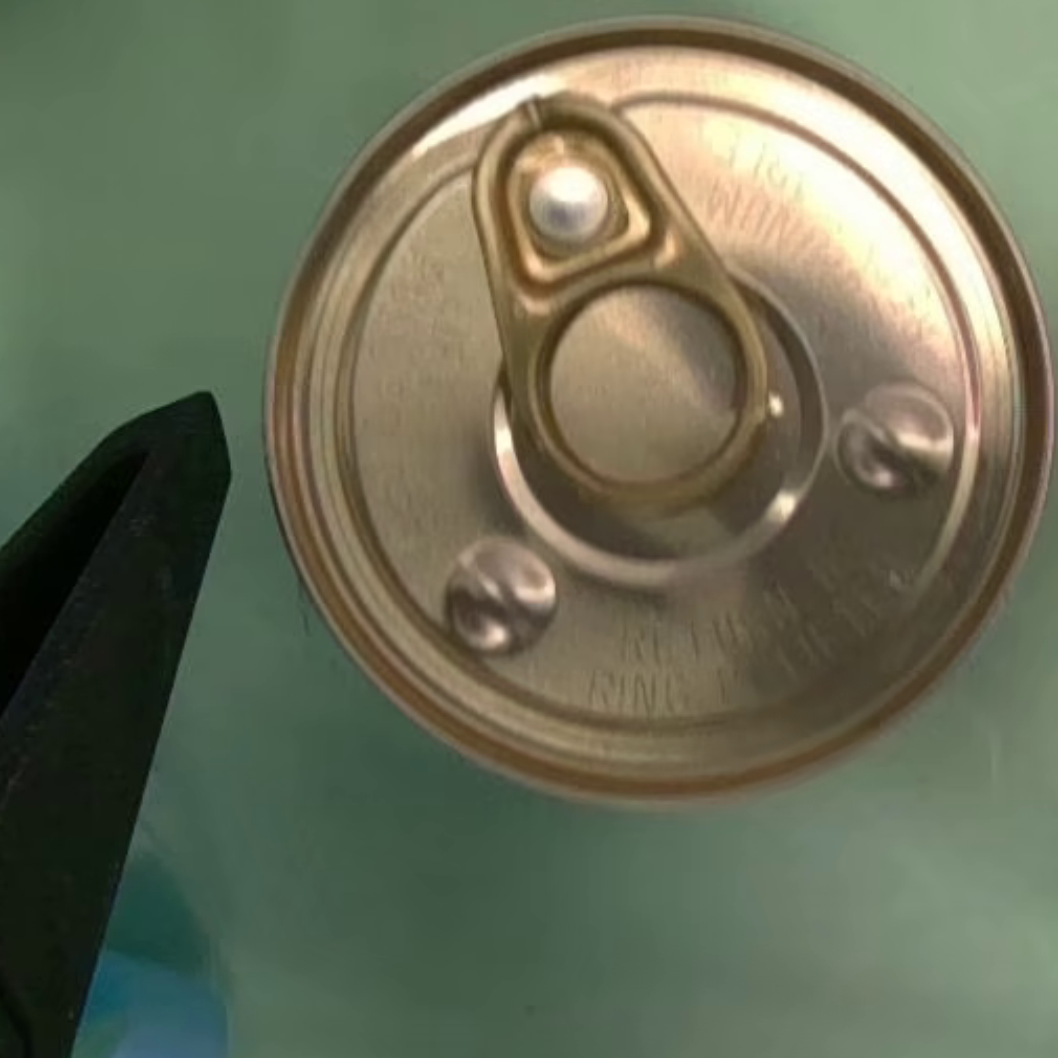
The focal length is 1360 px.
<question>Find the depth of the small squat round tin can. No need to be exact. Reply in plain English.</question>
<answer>The camera depth at the small squat round tin can is 12 cm.</answer>
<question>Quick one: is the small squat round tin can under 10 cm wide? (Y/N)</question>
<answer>Y</answer>
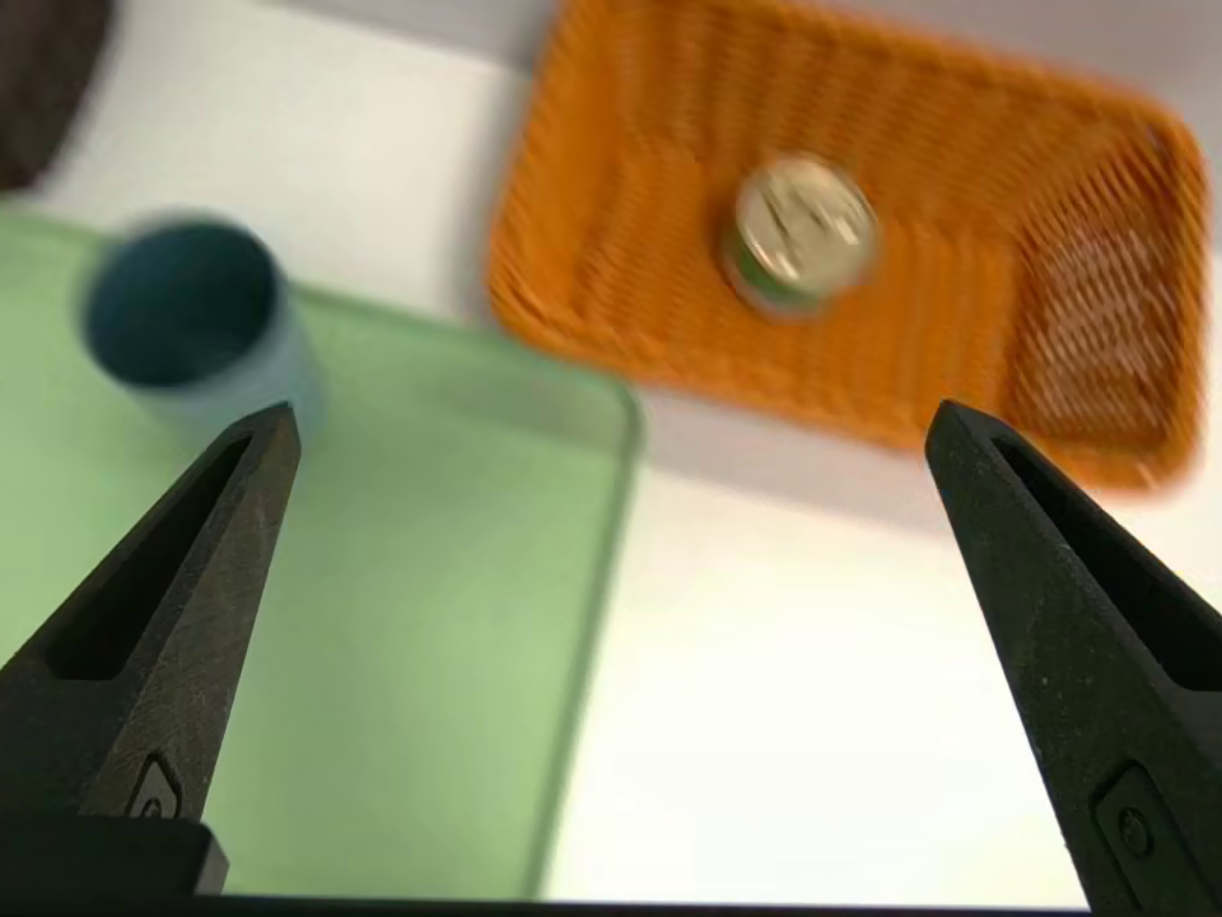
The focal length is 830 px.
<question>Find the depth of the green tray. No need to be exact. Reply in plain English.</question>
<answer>The camera depth at the green tray is 36 cm.</answer>
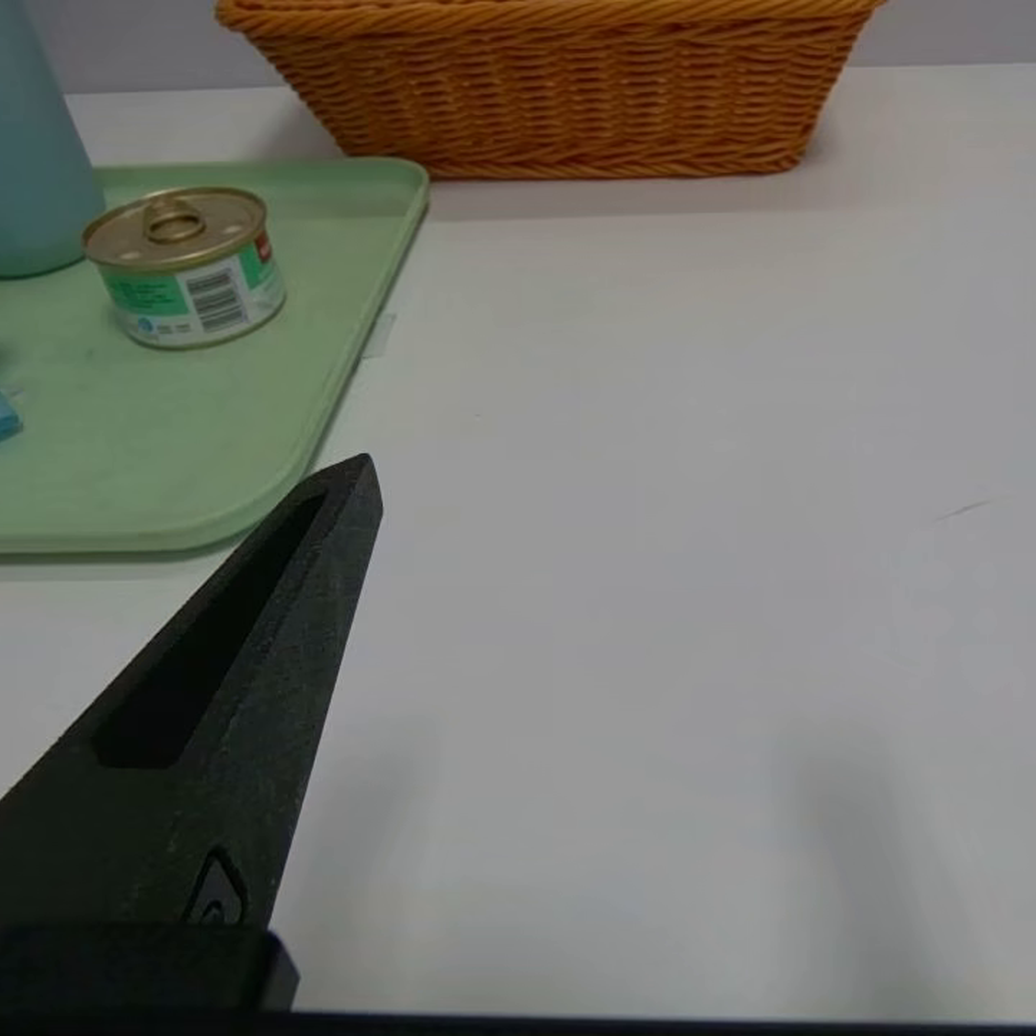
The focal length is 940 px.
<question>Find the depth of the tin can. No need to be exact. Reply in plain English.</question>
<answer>The camera depth at the tin can is 33 cm.</answer>
